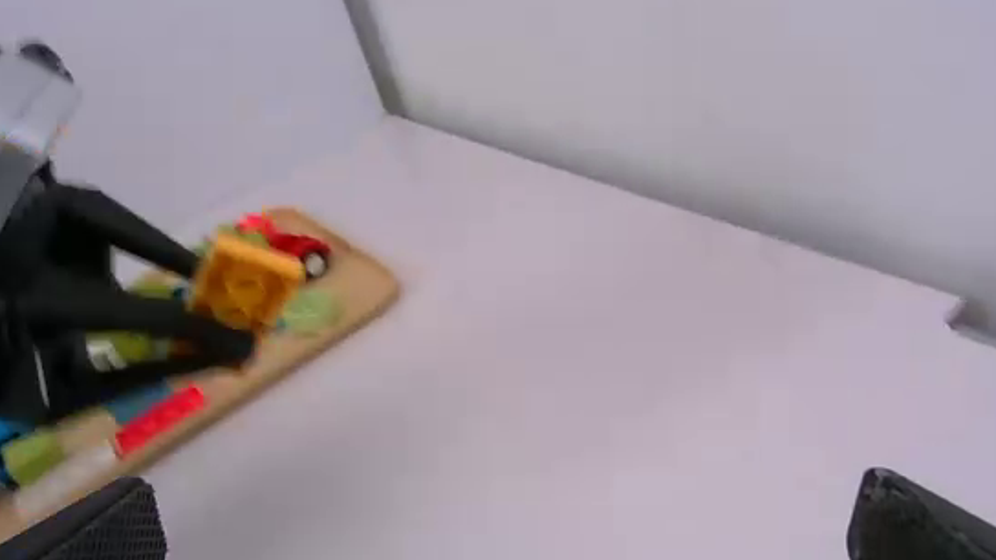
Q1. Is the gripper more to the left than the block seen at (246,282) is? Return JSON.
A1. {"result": false}

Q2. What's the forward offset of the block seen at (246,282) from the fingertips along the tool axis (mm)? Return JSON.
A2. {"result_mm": 147}

